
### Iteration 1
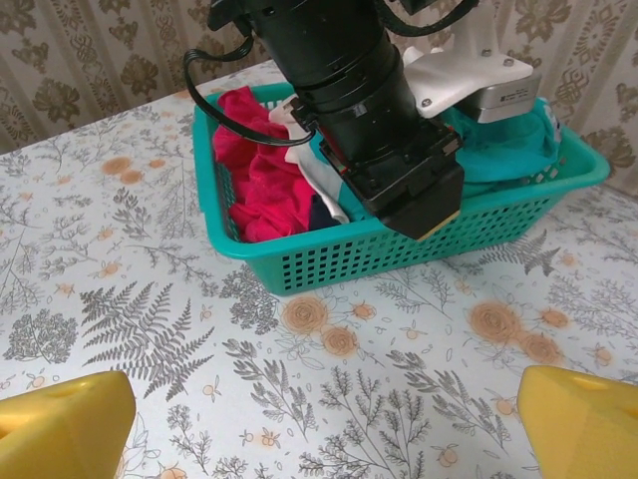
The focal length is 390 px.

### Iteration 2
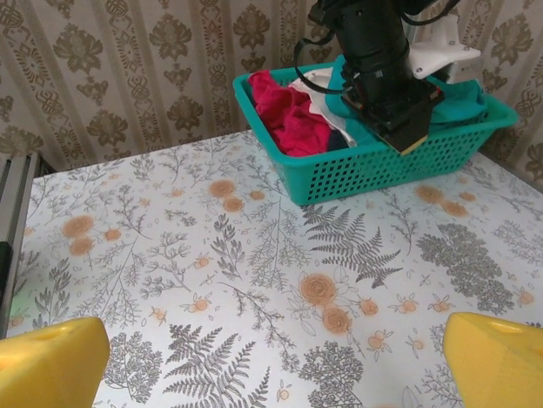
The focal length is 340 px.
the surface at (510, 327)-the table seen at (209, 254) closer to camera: surface at (510, 327)
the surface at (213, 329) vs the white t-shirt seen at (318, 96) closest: surface at (213, 329)
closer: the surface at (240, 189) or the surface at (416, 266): surface at (416, 266)
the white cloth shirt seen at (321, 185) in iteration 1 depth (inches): 12
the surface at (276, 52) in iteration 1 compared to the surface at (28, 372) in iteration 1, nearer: surface at (276, 52) in iteration 1
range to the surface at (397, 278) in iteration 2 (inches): 15
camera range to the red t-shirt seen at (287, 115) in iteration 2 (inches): 18
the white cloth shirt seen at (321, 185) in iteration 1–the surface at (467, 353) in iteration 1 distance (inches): 7
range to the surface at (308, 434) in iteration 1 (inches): 11
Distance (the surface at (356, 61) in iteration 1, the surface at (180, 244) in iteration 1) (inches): 12
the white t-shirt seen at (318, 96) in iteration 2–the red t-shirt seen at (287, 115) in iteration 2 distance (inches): 2
